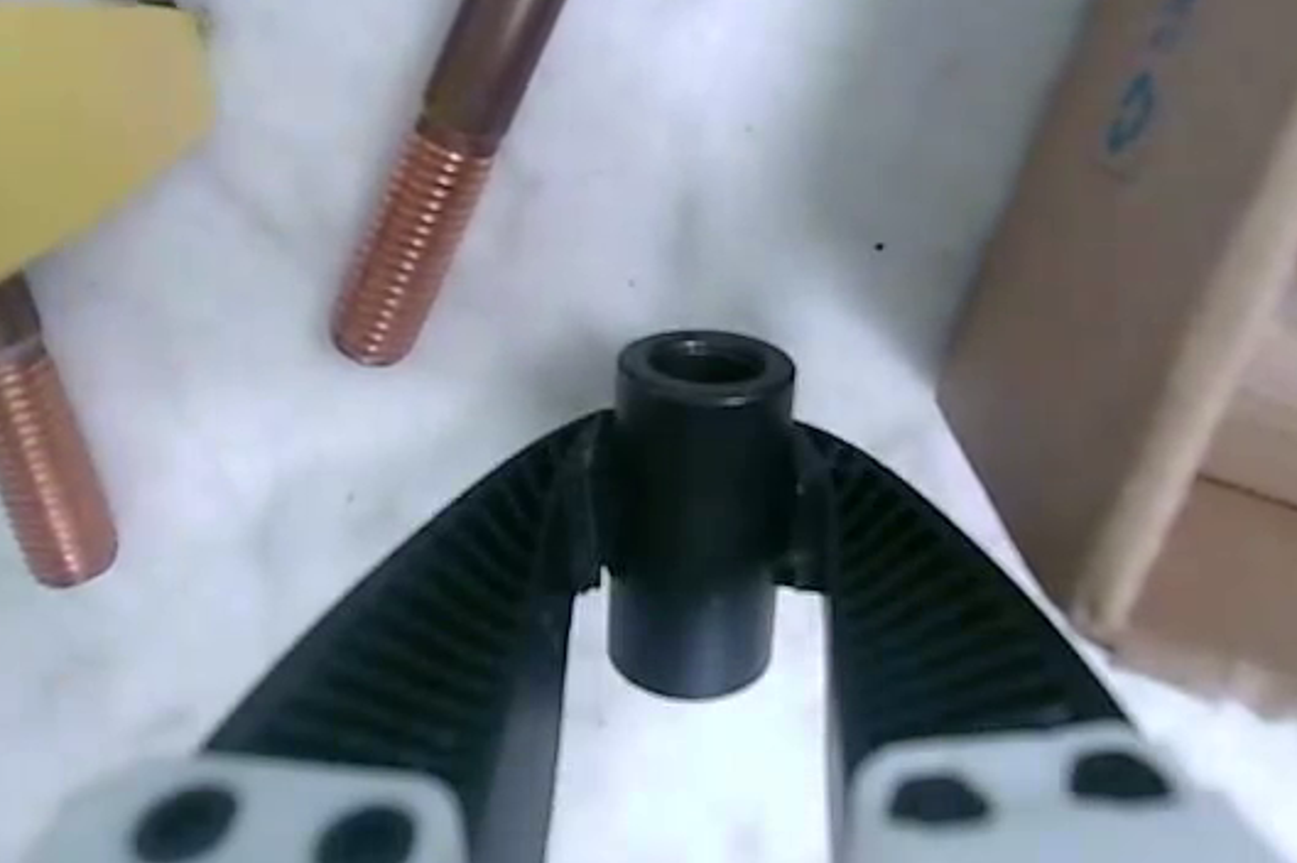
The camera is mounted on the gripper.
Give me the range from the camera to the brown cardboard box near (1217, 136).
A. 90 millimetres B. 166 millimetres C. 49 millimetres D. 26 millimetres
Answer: A.
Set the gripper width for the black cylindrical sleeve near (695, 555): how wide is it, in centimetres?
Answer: 1.9 centimetres.
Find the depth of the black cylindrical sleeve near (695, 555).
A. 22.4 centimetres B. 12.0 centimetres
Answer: B.
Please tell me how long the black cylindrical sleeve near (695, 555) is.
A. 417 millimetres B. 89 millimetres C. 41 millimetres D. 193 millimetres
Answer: C.
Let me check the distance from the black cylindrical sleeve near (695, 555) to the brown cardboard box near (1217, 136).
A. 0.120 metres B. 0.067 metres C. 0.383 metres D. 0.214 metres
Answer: B.
